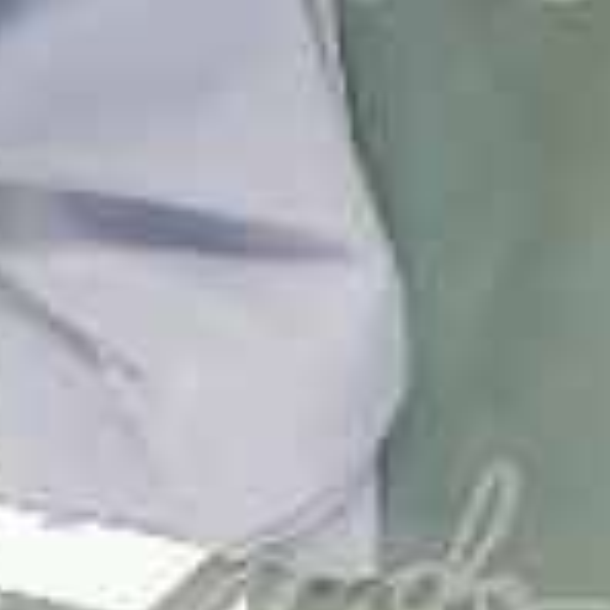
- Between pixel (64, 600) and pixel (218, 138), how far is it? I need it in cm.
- 13.9 centimeters.
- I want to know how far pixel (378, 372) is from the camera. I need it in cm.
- 27.4 centimeters.
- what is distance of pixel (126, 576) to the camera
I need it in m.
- 0.330 meters.
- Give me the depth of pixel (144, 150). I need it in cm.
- 26.1 centimeters.
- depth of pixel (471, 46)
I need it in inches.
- 9.9 inches.
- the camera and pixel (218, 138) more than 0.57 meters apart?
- No.
